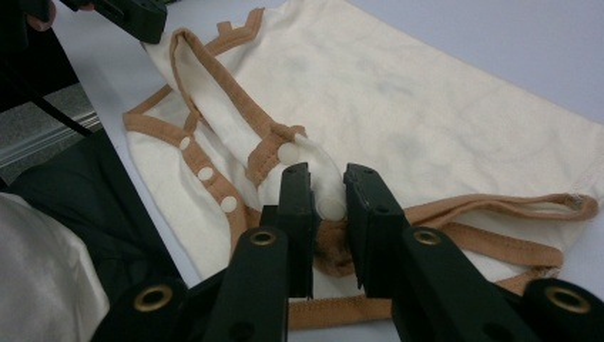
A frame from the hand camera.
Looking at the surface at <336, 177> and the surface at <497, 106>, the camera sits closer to the surface at <336, 177>.
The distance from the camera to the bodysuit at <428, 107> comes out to 7.7 inches.
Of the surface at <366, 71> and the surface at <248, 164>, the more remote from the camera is the surface at <366, 71>.
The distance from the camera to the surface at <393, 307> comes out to 3.0 inches.
